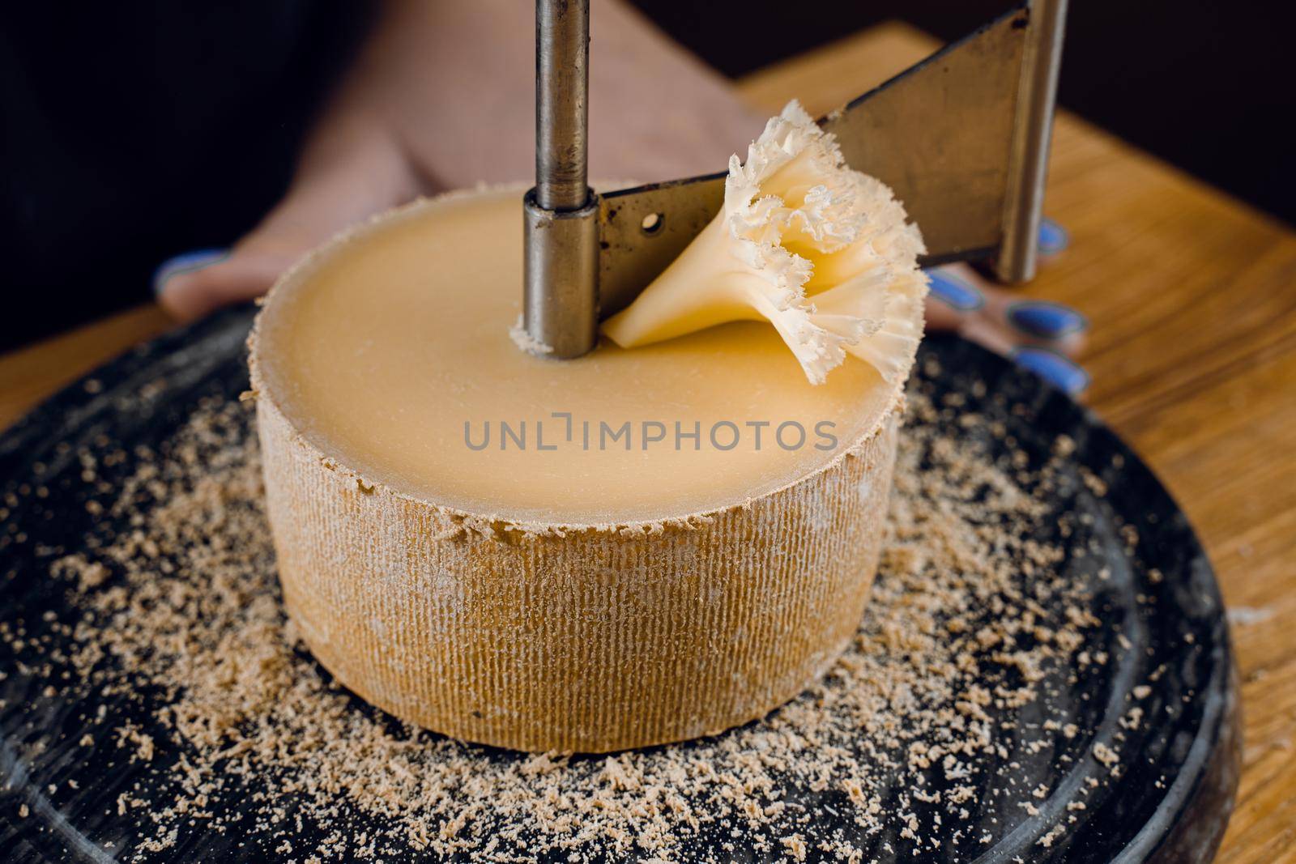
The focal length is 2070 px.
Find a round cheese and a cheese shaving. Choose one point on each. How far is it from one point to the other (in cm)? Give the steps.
Round cheese: pixel (556, 495), depth ≈ 34.2 cm
Cheese shaving: pixel (797, 261), depth ≈ 34.4 cm
Offset in the image plane ≈ 5.6 cm
Depth offset = 34.4 − 34.2 = 0.2 cm
Straight-line distance = √(offset in the image plane² + depth offset²) = √(5.6² + 0.2²) = 5.6 cm
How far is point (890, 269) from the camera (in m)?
0.350
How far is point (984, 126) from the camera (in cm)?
38.0
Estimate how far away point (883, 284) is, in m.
0.347
